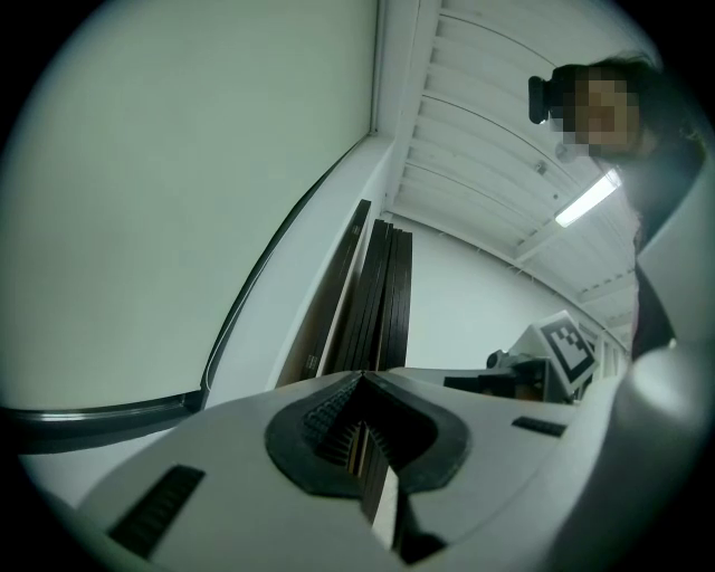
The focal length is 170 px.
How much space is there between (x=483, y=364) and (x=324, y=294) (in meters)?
2.06

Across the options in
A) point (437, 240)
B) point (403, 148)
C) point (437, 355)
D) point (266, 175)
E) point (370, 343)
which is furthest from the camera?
point (437, 240)

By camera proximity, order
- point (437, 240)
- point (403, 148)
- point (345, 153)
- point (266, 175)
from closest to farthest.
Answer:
1. point (266, 175)
2. point (345, 153)
3. point (403, 148)
4. point (437, 240)

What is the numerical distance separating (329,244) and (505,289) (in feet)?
8.50

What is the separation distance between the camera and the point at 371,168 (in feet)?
3.23

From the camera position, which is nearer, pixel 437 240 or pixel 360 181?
pixel 360 181

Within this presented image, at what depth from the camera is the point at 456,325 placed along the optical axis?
1780mm

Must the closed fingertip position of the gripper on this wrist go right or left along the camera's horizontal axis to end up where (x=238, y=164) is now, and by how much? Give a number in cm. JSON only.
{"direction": "left", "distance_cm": 38.9}

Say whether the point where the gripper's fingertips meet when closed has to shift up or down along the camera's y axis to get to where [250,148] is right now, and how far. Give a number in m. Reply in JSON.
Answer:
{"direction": "up", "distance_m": 0.509}

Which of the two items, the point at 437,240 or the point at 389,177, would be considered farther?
the point at 437,240

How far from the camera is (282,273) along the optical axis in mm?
715

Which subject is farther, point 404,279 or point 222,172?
point 404,279

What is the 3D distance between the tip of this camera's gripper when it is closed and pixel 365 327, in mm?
727

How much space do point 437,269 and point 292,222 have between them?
179.4 cm

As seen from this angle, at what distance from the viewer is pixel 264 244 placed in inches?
27.59

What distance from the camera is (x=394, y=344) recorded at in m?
0.80

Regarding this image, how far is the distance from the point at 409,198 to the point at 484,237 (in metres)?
1.22

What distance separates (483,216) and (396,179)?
1204 millimetres

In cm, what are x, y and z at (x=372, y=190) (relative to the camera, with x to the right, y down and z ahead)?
(10.7, -73.0, 116.0)

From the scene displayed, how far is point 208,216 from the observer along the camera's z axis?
0.39 metres

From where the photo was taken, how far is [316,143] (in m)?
0.70

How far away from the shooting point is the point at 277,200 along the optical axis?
2.171ft

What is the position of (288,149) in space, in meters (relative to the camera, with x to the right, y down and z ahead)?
(-0.291, -0.580, 0.558)

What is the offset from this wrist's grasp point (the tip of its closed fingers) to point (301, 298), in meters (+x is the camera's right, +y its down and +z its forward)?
(-0.249, -0.005, 0.576)

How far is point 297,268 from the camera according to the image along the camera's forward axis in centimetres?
72.7

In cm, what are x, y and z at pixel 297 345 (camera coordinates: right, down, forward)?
(-26.9, 26.0, 70.3)

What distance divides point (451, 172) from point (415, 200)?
607 mm
